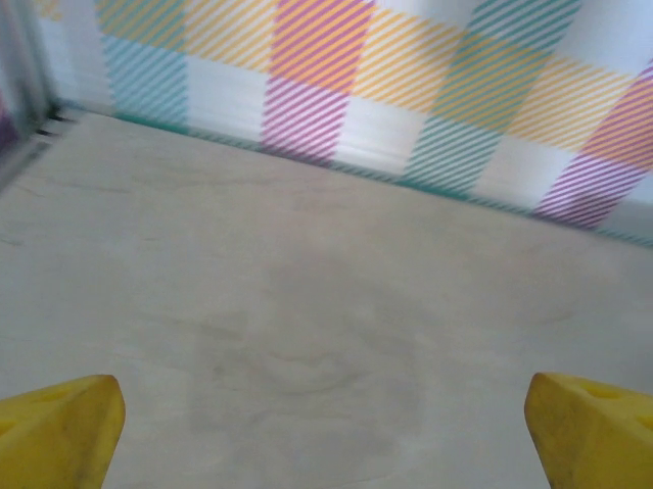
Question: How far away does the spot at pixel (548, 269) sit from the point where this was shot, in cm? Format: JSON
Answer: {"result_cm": 42.3}

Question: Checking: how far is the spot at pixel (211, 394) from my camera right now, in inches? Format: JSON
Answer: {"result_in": 10.4}

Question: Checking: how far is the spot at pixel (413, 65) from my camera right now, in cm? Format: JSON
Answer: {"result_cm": 39.7}

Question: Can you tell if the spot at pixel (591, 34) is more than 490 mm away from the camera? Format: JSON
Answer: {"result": false}

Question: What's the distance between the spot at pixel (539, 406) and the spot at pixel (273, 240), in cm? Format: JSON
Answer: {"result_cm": 29.9}

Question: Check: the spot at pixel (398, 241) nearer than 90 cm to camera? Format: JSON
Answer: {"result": true}

